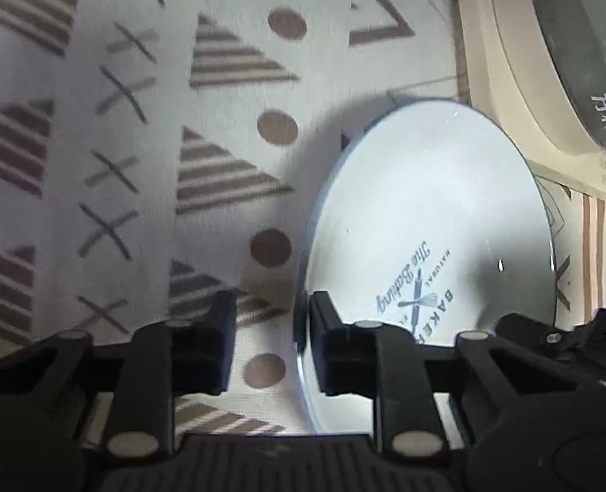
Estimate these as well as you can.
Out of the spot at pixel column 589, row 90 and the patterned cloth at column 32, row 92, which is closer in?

the patterned cloth at column 32, row 92

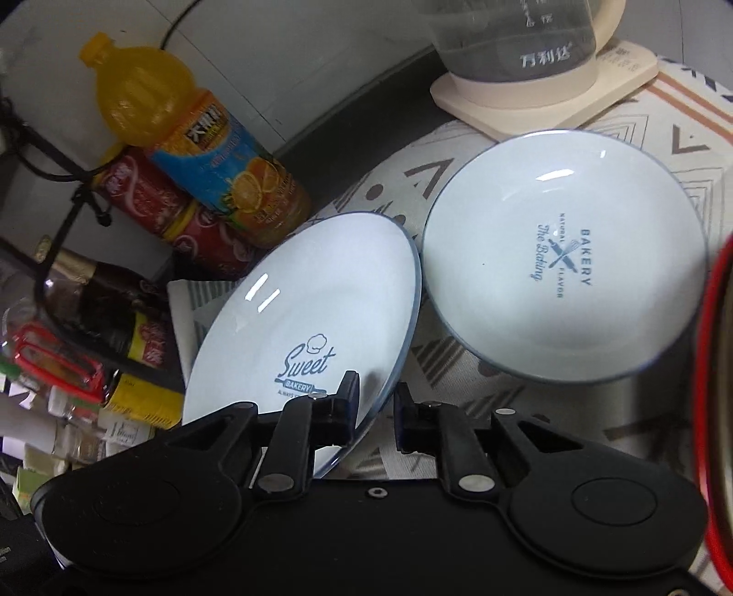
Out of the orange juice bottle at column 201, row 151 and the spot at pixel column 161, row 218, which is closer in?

the orange juice bottle at column 201, row 151

